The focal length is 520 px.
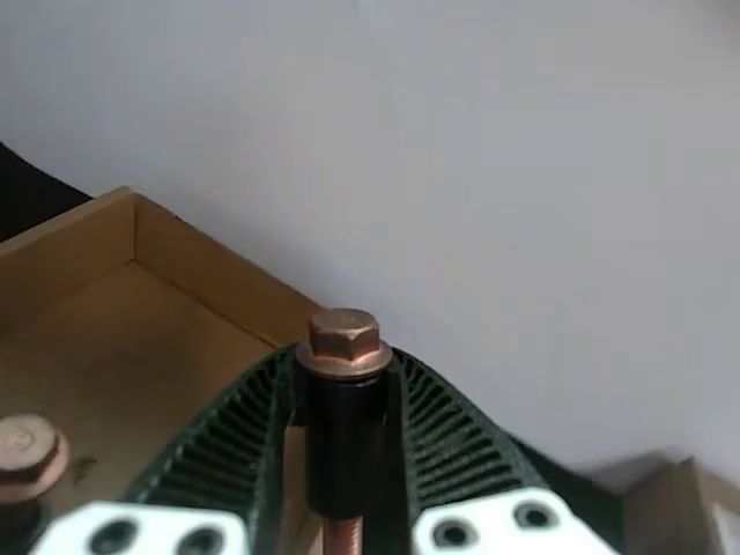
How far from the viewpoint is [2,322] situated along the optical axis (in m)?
0.24

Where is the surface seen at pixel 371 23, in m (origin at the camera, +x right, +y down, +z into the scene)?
(-0.005, -0.106, 0.218)

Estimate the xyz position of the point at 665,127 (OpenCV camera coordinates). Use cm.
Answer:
(11.2, -5.9, 20.8)

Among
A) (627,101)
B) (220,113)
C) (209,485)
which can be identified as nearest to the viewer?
(209,485)

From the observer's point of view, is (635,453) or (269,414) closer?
(269,414)

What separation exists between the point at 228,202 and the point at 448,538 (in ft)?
0.77

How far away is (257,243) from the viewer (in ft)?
0.94

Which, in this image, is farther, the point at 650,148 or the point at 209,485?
the point at 650,148

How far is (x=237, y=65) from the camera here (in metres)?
0.24

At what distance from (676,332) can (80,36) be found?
320 millimetres

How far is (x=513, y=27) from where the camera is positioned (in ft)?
0.67

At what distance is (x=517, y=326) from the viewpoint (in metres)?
0.27

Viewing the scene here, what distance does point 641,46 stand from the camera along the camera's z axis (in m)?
0.20

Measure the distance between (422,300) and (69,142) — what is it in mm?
212

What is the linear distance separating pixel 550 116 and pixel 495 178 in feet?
0.11

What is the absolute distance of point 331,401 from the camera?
4.60 inches

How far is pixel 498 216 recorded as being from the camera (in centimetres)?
24.0
